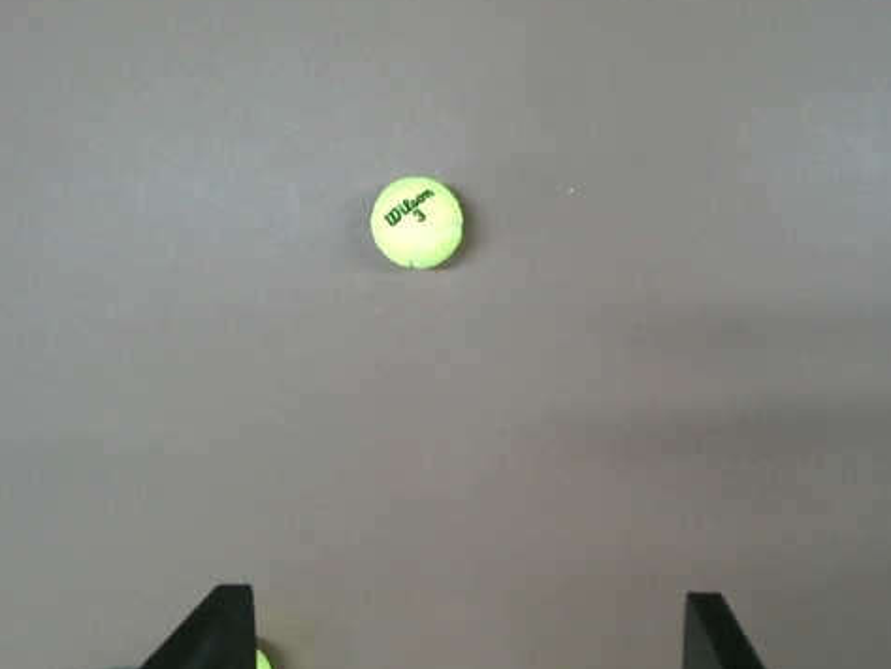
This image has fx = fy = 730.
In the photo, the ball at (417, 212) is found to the left of the gripper.
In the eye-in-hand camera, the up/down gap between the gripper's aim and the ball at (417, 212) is 13.4 centimeters up.
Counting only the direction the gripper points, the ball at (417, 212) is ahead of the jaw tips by 37.5 centimeters.
